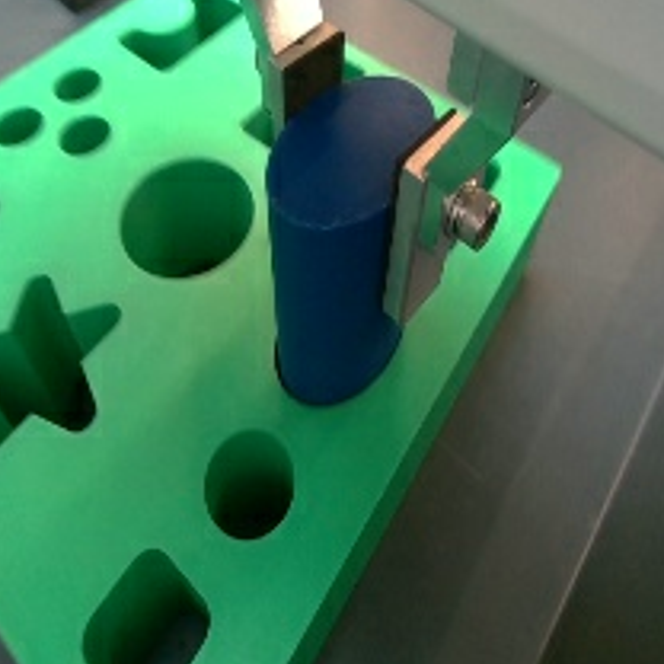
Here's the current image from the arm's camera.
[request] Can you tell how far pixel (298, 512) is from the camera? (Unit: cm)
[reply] It's roughly 14.7 cm from the lens.
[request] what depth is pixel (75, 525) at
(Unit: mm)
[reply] Roughly 141 mm.
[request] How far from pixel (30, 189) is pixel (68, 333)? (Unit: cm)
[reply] approx 4.9 cm
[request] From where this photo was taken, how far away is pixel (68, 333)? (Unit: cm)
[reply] That's 19.7 cm.
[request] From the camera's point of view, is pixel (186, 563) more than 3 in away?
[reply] yes
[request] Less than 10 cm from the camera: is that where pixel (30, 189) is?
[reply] no
